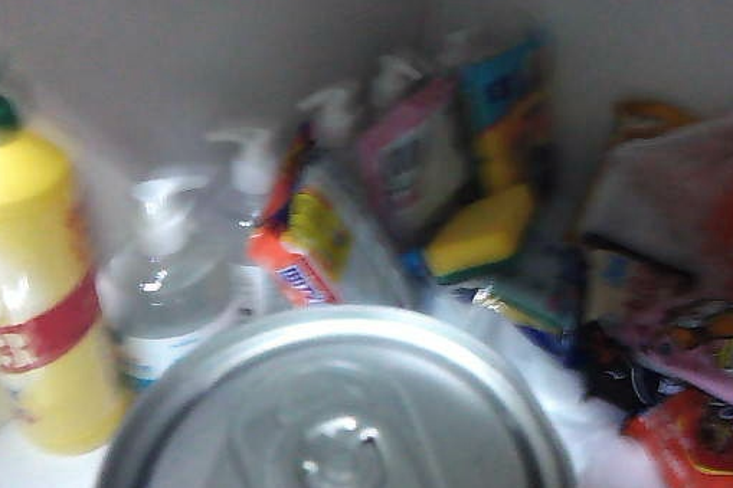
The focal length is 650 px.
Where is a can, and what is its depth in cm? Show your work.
Position in the image: (333, 451)
Opposite edges: (108, 452), (563, 452)
Size in the image = 563 - 108 = 455 px
Actual size ≈ 5.9 cm
Distance = focal length * actual size / size in the image = 650 * 5.9 / 455 = 8.4 cm
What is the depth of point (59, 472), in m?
0.399
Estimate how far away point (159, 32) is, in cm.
41.5
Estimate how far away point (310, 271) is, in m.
0.421
